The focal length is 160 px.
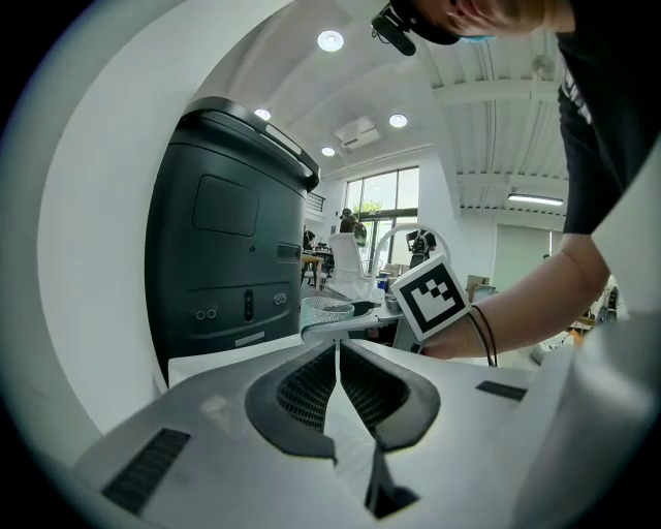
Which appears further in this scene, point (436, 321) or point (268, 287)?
point (268, 287)

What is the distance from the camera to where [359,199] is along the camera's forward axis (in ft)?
20.864

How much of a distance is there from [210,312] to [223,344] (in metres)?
0.098

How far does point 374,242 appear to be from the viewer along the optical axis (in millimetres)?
6048

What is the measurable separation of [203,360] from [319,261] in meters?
1.046

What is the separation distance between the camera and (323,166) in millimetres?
6542

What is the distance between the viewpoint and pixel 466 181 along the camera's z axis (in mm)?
2249

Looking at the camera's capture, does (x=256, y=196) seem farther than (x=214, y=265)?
Yes

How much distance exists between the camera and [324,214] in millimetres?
7232

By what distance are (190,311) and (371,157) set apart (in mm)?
6533

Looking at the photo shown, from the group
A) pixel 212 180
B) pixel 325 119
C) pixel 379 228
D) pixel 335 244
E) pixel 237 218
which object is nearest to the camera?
pixel 212 180

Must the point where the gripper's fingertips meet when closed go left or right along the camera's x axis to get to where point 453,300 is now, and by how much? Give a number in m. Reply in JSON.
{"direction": "right", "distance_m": 0.110}

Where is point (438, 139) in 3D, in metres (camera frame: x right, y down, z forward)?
(1.365, -1.614, 1.468)

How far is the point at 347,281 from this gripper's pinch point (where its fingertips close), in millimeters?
1147

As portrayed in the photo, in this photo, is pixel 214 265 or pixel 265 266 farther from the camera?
pixel 265 266

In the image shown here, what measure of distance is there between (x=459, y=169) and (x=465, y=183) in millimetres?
304

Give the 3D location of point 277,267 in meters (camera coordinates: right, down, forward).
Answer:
(-0.174, 0.009, 0.471)

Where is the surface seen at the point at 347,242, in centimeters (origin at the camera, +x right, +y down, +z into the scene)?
(10.8, -16.4, 115.0)

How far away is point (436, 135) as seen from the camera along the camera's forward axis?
55.54 inches

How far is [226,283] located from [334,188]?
24.714ft

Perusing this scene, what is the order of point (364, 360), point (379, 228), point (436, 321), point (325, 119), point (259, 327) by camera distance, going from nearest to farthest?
point (364, 360) → point (436, 321) → point (259, 327) → point (325, 119) → point (379, 228)

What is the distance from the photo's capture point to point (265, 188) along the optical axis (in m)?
0.390

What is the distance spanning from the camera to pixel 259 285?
41.9 cm

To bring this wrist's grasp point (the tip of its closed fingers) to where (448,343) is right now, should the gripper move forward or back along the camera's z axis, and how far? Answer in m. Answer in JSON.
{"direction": "forward", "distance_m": 0.035}

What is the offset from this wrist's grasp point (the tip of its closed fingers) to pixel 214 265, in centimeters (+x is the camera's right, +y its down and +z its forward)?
(-27.9, -5.2, 19.6)

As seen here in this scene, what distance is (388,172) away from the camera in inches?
211.16

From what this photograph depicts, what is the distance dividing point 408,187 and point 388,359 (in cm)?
616.6
